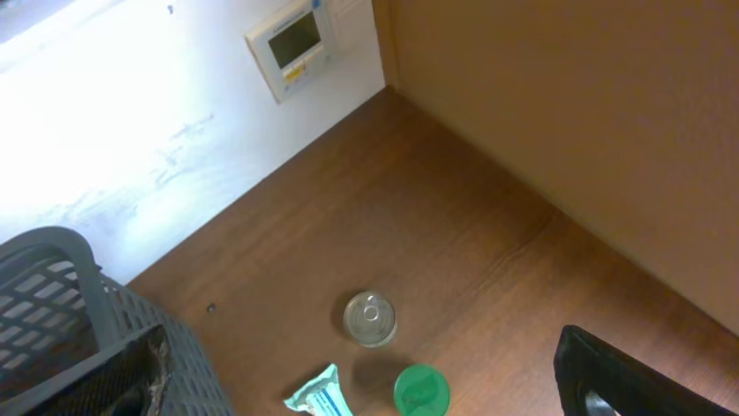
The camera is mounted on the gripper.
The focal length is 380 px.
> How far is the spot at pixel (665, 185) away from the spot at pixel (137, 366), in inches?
Just about 21.0 inches.
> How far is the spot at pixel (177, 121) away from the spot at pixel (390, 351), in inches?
Just about 17.4 inches.
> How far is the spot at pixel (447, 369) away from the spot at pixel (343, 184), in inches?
Just about 13.7 inches.
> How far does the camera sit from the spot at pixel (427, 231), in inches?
The depth is 24.3 inches.
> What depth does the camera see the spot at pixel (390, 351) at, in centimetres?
About 53.7 centimetres.
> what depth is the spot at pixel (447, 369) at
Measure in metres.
Depth: 0.516 metres.
